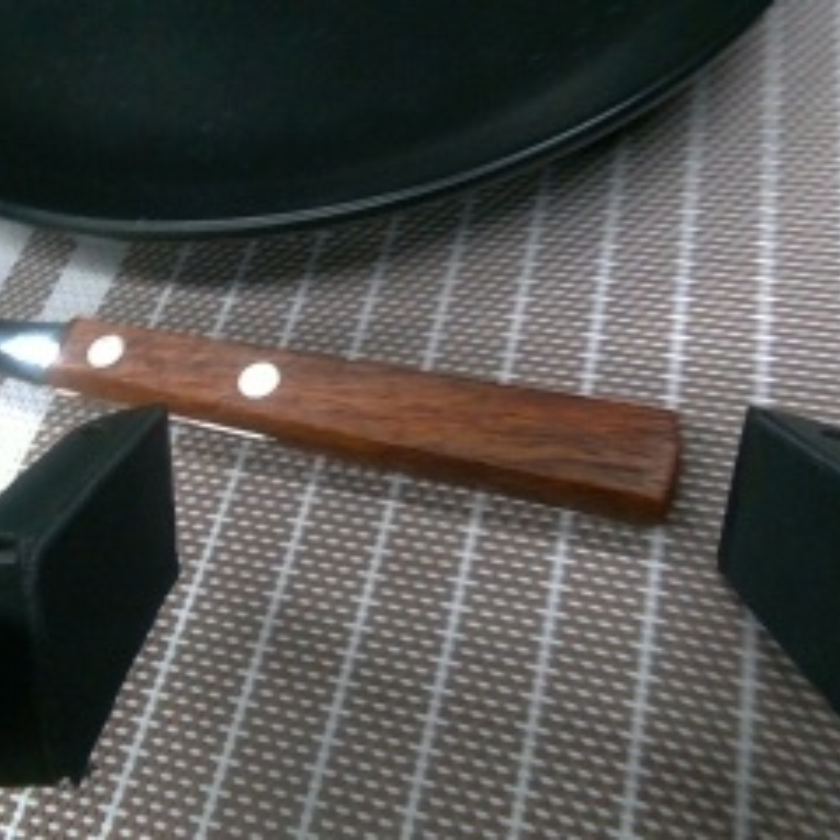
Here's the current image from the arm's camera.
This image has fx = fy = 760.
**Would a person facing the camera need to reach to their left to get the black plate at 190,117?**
no

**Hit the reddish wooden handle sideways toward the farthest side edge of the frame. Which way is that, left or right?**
left

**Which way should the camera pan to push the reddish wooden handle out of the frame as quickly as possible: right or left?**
left

